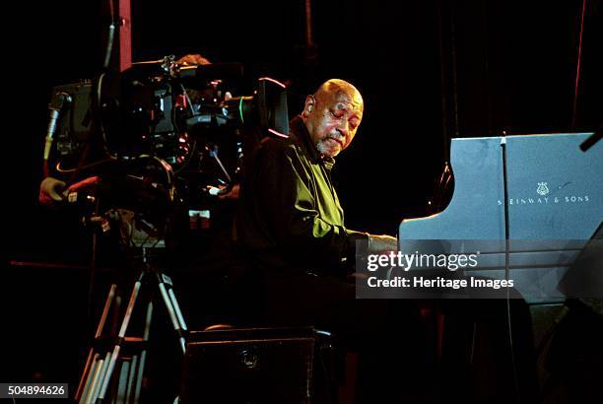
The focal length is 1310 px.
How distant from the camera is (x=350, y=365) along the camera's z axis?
669 centimetres

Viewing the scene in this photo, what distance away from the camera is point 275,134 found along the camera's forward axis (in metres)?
5.56

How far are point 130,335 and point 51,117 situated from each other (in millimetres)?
2701

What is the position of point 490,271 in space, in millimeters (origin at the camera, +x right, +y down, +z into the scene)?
(677, 249, 4715)

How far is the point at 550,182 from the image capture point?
15.5ft

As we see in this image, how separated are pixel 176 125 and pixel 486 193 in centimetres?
146

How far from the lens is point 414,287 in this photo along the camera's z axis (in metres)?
5.13

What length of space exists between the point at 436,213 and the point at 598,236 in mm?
725

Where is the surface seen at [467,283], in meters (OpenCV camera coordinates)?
(0.62, 0.30, 4.87)

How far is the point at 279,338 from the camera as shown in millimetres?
4465

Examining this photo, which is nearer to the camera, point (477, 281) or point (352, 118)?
point (477, 281)

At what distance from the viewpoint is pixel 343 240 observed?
18.4ft

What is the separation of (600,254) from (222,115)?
5.99ft

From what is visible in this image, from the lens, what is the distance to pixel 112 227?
5.91m

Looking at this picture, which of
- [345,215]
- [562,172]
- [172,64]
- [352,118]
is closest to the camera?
[562,172]

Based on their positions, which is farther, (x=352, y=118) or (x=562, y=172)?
(x=352, y=118)

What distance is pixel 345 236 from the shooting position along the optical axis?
5.65 m

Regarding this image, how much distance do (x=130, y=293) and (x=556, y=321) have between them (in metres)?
2.17

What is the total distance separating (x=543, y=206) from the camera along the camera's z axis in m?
4.70

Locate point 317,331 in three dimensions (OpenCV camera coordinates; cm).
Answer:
(6, 45, 453)

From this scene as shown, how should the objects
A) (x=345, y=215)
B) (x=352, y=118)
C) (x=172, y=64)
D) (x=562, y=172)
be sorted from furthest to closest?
1. (x=345, y=215)
2. (x=352, y=118)
3. (x=172, y=64)
4. (x=562, y=172)

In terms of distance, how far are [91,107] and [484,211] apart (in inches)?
69.0

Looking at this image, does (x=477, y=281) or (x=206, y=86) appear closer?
(x=477, y=281)
